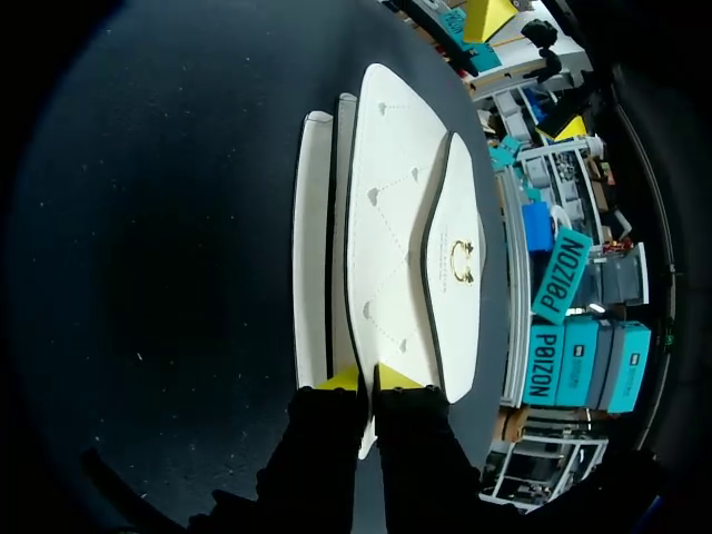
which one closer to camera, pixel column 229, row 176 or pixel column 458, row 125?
pixel column 229, row 176
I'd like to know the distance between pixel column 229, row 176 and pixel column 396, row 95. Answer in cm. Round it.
10 centimetres
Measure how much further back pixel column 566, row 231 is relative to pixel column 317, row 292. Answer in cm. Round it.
50 centimetres
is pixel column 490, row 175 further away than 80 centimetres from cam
no
